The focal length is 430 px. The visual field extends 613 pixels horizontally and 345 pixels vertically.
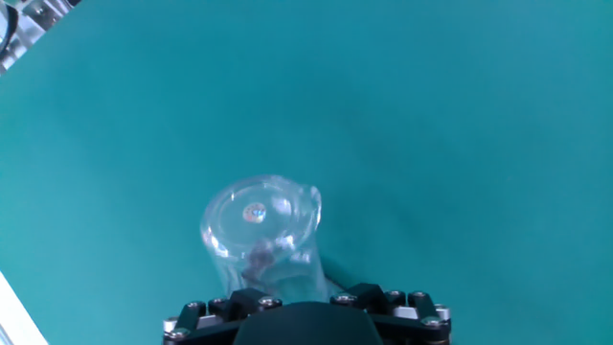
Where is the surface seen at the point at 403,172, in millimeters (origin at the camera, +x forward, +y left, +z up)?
(411, -89, 5)

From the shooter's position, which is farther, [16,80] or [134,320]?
[16,80]

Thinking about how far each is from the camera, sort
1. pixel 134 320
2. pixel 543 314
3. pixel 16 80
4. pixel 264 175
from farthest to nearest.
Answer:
pixel 16 80 → pixel 134 320 → pixel 543 314 → pixel 264 175

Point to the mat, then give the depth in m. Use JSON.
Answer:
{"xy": [460, 114], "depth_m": 0.409}

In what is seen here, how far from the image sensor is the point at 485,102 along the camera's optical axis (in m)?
0.407

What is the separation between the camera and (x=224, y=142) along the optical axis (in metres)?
0.434

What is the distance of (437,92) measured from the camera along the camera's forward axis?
1.354ft

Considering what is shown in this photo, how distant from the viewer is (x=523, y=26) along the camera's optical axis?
0.407 m

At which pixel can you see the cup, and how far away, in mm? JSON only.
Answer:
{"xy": [261, 230], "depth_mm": 283}

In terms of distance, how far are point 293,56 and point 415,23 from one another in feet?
0.400

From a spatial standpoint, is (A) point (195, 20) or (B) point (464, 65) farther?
(A) point (195, 20)

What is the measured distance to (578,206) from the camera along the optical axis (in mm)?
391

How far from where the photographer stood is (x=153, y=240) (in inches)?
17.10

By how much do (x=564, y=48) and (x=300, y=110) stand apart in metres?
0.252

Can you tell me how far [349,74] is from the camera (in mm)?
424

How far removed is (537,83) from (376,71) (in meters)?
0.148

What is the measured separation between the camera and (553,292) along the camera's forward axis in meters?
0.388

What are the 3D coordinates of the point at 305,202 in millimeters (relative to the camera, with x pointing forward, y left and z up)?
(298, 4, -17)

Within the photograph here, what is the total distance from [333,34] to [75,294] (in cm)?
36.8
